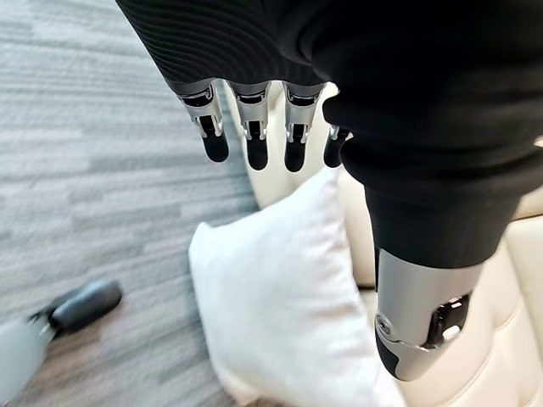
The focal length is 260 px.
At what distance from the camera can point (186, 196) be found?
626 mm

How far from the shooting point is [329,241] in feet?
1.163

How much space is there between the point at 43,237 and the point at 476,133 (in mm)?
633

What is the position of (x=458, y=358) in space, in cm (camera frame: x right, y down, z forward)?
(28.3, 22.2, 41.4)

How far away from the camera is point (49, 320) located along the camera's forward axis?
436mm

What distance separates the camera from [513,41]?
0.036m

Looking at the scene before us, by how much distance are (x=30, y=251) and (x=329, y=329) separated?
1.720 ft

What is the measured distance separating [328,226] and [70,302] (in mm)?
463

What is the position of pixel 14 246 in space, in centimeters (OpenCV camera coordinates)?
(-45.6, 5.1, 45.2)

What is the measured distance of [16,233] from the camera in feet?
1.504

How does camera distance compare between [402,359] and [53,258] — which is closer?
[402,359]

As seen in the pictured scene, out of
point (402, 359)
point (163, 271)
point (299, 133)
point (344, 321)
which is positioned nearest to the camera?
point (402, 359)

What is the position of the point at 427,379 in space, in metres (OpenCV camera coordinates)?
(0.220, 0.241, 0.390)

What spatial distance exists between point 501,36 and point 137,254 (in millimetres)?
611

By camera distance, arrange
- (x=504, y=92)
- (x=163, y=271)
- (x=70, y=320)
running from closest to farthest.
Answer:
(x=504, y=92) < (x=70, y=320) < (x=163, y=271)

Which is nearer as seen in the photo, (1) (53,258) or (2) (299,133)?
(2) (299,133)

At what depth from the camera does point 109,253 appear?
20.57 inches

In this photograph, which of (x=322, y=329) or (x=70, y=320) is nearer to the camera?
(x=322, y=329)

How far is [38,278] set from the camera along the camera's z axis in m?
0.458

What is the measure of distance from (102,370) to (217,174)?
1.536 feet

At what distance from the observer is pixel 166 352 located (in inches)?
20.95

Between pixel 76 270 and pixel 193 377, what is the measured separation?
0.311 m

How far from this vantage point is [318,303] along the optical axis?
35.8 centimetres
